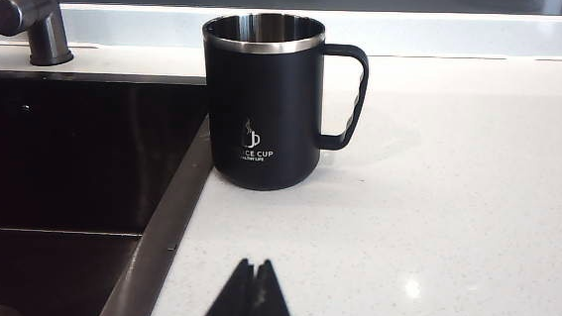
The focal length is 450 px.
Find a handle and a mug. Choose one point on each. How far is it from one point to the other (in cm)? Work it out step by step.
Handle: pixel (330, 142), depth ≈ 33.5 cm
Mug: pixel (265, 57), depth ≈ 27.6 cm
Difference across the image ≈ 7.2 cm
Depth difference = 33.5 - 27.6 = 5.9 cm
Distance = sqrt(difference across the image^2 + depth difference^2) = sqrt(7.2^2 + 5.9^2) = 9.3 cm
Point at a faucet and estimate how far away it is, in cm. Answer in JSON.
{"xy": [31, 10], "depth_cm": 49.8}
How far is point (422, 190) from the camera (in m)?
0.324
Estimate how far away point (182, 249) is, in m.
0.265
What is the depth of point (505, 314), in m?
0.227
